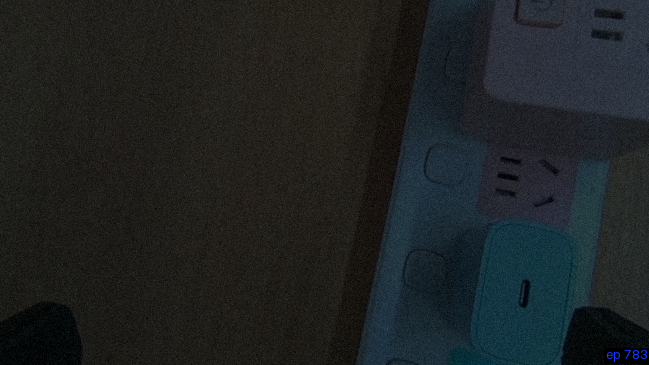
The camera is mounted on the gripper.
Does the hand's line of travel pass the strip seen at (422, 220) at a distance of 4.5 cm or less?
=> No.
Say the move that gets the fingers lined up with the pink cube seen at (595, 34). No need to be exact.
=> Shift 8 cm to the right and 4 cm up.
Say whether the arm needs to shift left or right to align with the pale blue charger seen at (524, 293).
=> My answer: right.
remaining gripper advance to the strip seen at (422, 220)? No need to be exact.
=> The strip seen at (422, 220): 10 cm.
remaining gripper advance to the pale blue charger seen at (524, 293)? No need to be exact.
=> Approx. 5 cm.
